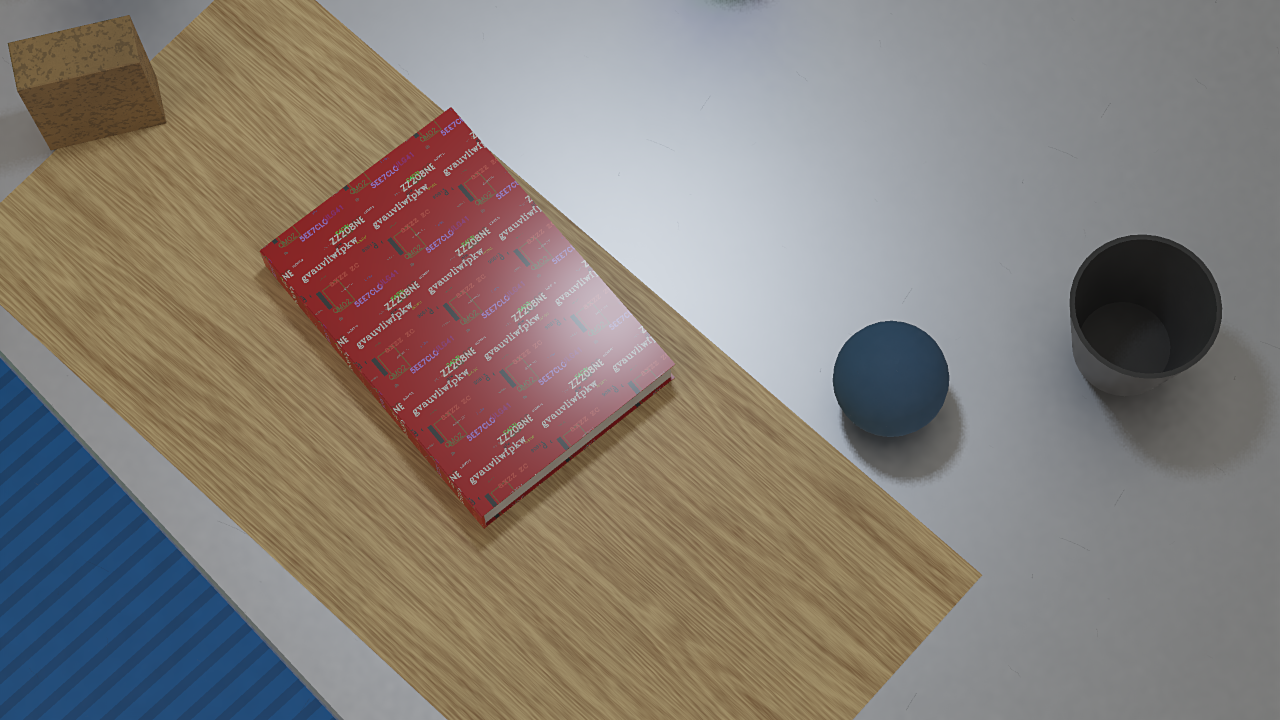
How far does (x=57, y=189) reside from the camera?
1.597 meters

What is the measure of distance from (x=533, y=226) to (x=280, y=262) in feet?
0.491

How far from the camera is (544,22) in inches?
64.18

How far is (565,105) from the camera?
1.613 metres

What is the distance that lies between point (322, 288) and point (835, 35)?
1.155 ft

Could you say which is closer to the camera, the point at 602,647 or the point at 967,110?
the point at 602,647

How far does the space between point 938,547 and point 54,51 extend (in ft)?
1.914

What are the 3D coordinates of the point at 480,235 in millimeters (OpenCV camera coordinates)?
(-94, -73, 1559)

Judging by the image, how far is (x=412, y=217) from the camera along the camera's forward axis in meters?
1.562

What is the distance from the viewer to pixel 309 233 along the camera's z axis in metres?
1.559

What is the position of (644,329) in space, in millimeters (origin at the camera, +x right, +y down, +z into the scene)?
(3, -18, 1540)

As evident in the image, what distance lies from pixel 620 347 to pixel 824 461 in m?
0.136

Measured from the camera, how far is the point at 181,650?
2301mm

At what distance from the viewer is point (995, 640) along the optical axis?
1.511 metres

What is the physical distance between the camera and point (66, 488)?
2.345 meters
